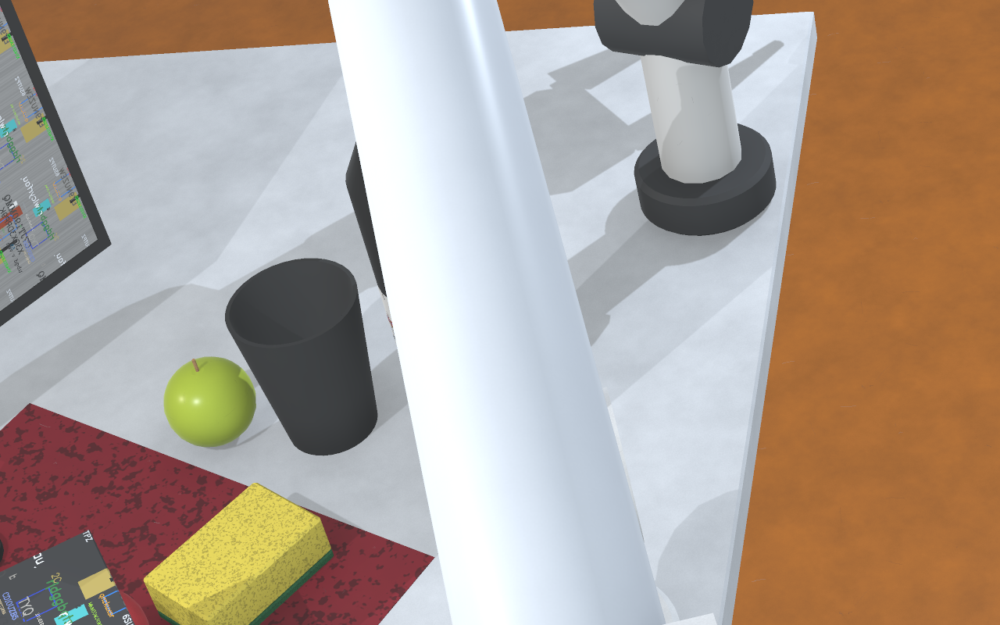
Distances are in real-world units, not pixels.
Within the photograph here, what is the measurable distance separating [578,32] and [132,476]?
57.2cm

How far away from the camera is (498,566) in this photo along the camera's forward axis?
663mm

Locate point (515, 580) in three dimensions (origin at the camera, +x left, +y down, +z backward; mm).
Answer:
(-5, 83, -657)

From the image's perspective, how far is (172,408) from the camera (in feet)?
4.768

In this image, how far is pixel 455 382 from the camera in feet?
2.326

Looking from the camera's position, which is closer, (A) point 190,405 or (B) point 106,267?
(A) point 190,405

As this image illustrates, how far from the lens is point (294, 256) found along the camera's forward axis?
5.360 ft

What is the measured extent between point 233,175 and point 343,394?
1.236ft

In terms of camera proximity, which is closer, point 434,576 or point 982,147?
point 434,576

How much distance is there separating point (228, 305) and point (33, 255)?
0.506ft

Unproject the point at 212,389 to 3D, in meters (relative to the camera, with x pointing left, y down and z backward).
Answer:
(0.197, 0.053, -1.446)

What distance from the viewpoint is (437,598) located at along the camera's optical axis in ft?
4.364

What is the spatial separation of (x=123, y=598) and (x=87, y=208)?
313mm

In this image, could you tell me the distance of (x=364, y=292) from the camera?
1.582 meters

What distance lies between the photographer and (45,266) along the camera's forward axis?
58.16 inches

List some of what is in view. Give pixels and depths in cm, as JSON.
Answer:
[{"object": "sponge", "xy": [241, 562], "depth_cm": 133.7}]

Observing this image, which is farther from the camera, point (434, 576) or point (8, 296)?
point (8, 296)

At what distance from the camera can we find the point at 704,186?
5.044ft
